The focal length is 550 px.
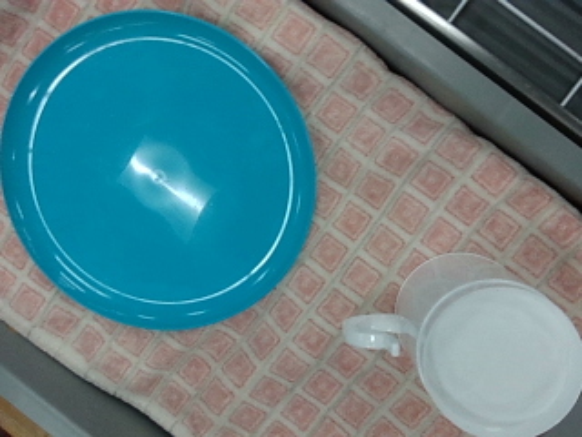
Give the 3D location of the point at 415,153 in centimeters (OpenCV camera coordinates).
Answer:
(6.1, -3.3, 29.3)

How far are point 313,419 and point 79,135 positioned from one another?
20.9cm

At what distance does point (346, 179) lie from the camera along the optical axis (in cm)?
31.0

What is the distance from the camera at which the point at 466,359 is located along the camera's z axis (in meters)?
0.23

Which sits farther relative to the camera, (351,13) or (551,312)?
(351,13)

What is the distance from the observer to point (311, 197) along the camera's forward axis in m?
0.30

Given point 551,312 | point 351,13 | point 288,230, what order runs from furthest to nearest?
point 288,230 → point 351,13 → point 551,312

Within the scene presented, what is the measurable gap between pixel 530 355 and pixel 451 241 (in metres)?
0.09

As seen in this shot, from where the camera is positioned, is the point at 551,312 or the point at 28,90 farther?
the point at 28,90

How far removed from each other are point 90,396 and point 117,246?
0.09 m

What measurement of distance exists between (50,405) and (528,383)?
250 mm

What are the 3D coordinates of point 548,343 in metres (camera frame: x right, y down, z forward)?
(0.102, 0.052, 0.230)

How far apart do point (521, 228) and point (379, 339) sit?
0.329 feet

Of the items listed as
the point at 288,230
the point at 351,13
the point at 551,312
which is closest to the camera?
the point at 551,312

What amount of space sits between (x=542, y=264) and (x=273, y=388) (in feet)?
0.54

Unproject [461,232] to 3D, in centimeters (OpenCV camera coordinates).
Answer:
(8.7, 0.8, 30.2)

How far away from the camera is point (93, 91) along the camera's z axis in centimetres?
30.9

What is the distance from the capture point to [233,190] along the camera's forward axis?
0.31m

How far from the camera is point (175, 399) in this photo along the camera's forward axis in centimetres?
33.6

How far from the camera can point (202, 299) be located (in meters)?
0.32

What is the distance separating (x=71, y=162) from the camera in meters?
0.32

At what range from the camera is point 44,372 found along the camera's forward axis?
0.33 m

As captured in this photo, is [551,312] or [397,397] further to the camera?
[397,397]
